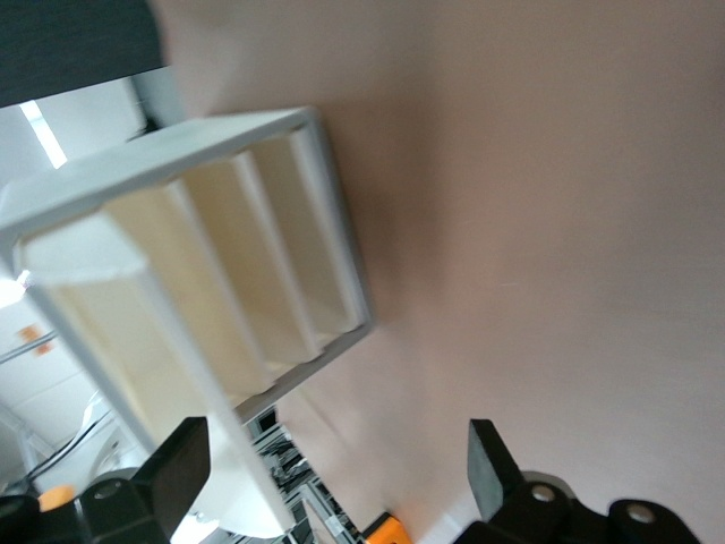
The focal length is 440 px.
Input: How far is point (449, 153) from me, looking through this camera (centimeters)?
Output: It's 32.7 centimeters away.
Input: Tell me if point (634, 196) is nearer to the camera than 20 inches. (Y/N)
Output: Y
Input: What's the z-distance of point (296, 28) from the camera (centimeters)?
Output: It's roughly 40.4 centimeters from the lens.
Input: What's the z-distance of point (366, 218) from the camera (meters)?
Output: Maybe 0.463 meters.
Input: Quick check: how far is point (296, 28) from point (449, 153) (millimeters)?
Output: 203 millimeters or so.
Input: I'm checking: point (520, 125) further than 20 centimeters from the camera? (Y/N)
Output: Y
